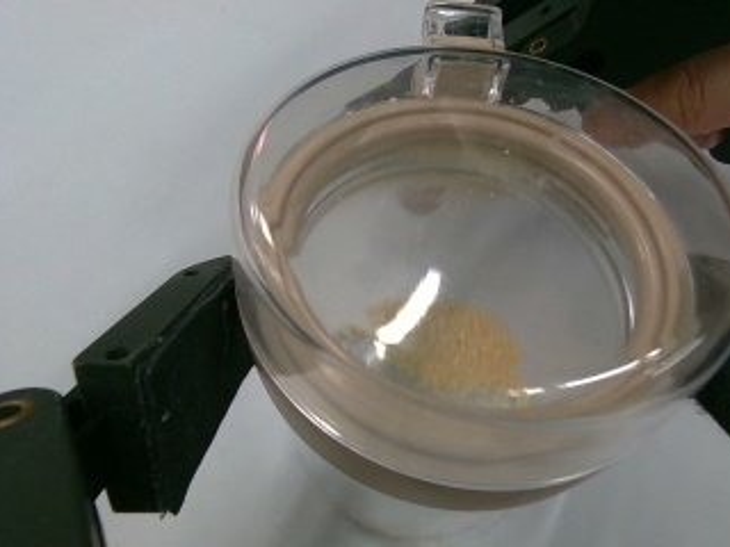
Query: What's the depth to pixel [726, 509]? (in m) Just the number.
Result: 0.148
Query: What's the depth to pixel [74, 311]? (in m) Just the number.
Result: 0.186
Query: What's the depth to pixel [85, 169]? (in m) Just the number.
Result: 0.220
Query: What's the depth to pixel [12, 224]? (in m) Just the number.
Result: 0.205
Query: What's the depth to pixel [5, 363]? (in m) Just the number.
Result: 0.175
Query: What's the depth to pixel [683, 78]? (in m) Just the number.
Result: 0.125
